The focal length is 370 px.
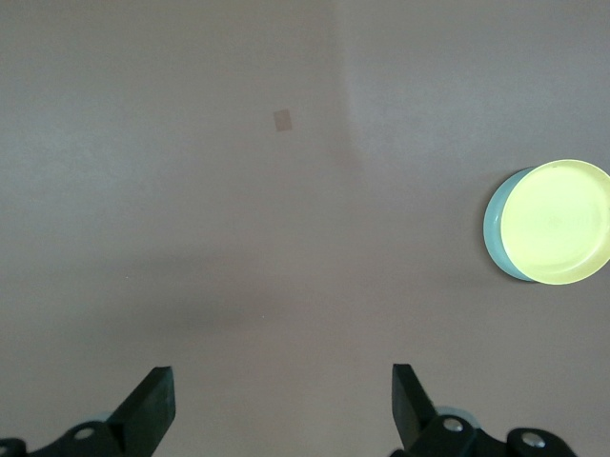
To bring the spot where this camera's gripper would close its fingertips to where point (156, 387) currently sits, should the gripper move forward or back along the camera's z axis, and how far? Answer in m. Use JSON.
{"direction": "back", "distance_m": 0.031}

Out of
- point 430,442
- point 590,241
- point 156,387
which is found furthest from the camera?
point 590,241

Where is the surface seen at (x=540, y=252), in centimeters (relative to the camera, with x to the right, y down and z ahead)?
(35.9, 3.1, 56.5)

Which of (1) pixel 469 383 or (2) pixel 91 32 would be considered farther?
(1) pixel 469 383

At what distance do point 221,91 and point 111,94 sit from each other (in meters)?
0.162

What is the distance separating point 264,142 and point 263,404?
42.3 cm

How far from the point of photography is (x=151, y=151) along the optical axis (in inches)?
21.67

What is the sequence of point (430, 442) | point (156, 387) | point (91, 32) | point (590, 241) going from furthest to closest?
point (590, 241), point (91, 32), point (156, 387), point (430, 442)

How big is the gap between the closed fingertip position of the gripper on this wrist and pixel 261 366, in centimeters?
46.6

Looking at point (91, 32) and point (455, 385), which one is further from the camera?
point (455, 385)

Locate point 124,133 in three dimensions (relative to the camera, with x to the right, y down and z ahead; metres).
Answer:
(-0.273, -0.147, 0.547)

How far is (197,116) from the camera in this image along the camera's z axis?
544 mm

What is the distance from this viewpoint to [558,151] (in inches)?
21.96

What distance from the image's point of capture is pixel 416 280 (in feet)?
1.910

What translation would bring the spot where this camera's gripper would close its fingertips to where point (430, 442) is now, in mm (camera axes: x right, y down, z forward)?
(43, -7, -68)

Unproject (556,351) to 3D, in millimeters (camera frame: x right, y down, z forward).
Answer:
(407, 196, 601)

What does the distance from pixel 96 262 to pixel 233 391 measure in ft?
0.989

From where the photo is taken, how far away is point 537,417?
61.6 cm

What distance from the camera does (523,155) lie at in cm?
55.8

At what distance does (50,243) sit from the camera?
56.8 cm

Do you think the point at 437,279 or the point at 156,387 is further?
the point at 437,279

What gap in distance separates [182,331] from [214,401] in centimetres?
13.0

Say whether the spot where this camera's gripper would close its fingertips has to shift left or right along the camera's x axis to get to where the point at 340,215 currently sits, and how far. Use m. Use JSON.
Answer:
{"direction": "right", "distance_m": 0.060}

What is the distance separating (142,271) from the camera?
1.888 ft

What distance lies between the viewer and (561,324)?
59.5 cm

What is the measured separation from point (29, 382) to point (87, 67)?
0.509 m

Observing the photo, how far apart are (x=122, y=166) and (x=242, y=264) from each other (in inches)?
9.18
